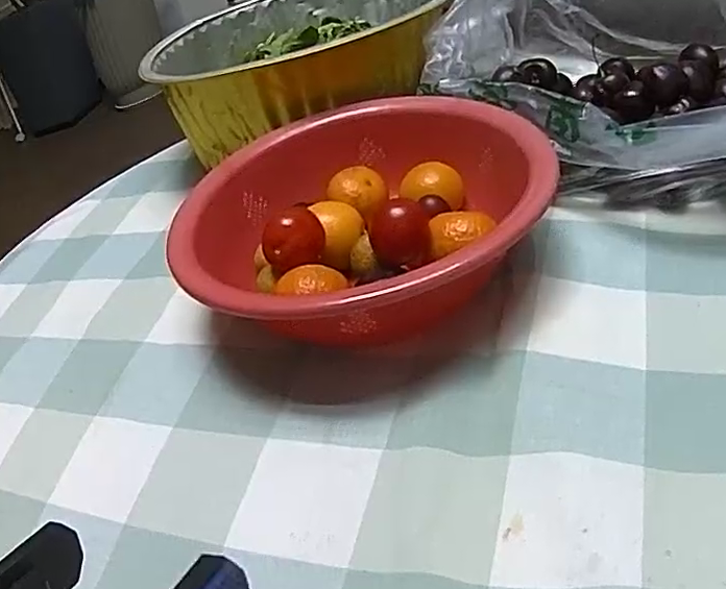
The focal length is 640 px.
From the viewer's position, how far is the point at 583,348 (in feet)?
0.880

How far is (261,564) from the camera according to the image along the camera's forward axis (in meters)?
0.226

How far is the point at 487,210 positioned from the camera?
0.345 m

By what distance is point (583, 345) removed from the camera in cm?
26.9

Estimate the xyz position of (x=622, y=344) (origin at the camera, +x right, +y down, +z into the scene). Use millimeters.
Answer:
(114, 21, 267)

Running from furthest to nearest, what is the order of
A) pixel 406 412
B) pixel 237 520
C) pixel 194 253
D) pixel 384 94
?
pixel 384 94, pixel 194 253, pixel 406 412, pixel 237 520

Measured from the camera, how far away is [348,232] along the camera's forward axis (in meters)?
0.331

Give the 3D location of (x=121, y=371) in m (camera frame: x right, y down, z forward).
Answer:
(-0.134, 0.038, 0.333)

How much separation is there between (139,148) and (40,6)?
795 mm

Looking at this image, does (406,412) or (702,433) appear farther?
(406,412)

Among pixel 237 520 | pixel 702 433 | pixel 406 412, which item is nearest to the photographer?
pixel 702 433

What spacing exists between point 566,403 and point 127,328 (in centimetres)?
25.2

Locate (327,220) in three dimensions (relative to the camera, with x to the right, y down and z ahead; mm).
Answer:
(-19, -38, 330)

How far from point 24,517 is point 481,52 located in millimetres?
385

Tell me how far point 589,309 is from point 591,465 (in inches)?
3.54

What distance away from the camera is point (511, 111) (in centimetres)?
35.1

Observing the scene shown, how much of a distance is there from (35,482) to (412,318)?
0.680 feet

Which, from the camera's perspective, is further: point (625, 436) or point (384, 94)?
point (384, 94)

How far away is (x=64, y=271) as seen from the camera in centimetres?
43.6

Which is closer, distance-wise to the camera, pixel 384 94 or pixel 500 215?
pixel 500 215

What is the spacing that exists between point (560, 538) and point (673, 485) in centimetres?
4.9

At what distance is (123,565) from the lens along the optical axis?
23.8cm

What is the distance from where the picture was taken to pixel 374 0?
1.761 feet
